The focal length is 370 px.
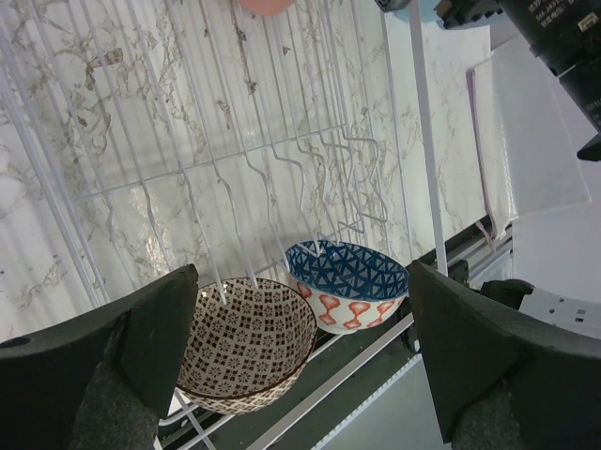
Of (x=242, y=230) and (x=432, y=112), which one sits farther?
(x=432, y=112)

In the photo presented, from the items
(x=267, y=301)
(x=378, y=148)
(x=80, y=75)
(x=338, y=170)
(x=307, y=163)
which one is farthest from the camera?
(x=378, y=148)

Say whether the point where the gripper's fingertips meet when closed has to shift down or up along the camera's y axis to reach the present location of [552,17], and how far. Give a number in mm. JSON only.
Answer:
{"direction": "up", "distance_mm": 118}

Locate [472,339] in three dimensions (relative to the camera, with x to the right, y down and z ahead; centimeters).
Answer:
(4.2, 2.8, 9.1)

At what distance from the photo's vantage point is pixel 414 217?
1.775 feet

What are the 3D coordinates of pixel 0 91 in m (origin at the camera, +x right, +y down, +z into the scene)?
(-0.194, -0.086, 0.231)

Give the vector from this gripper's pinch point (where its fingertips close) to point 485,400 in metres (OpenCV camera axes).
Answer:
(0.044, 0.022, -0.064)

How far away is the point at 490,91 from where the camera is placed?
25.55 inches

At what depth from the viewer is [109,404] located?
0.273ft

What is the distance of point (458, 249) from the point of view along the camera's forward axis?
2.109 feet

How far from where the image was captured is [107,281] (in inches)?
11.15

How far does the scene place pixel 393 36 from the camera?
18.46 inches

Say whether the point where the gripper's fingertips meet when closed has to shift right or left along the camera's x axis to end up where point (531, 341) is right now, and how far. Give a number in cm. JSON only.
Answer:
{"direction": "right", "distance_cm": 4.6}

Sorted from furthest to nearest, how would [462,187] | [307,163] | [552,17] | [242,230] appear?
[462,187] → [307,163] → [242,230] → [552,17]

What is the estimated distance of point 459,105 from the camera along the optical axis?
590 mm

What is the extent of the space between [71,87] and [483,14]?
269 mm

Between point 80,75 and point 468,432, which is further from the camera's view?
point 80,75

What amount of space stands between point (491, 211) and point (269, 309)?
1.811ft

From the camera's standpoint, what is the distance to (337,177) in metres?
0.43

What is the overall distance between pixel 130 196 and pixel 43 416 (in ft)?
0.82

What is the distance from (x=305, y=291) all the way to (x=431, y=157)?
0.18 metres

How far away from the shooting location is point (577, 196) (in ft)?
2.19

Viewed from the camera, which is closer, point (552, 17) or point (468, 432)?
point (468, 432)

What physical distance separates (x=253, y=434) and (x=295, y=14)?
0.44 metres

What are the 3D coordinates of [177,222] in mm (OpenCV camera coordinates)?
(-110, -3, 314)

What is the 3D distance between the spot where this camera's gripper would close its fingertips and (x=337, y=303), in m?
0.14

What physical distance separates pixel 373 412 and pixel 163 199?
1.379 ft
